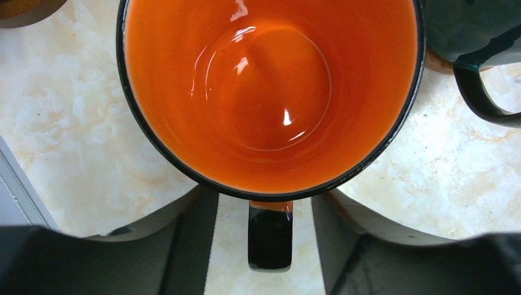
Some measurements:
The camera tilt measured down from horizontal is 85 degrees.
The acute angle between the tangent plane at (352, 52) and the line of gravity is 8 degrees.
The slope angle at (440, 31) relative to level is 84 degrees.
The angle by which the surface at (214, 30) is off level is 78 degrees.
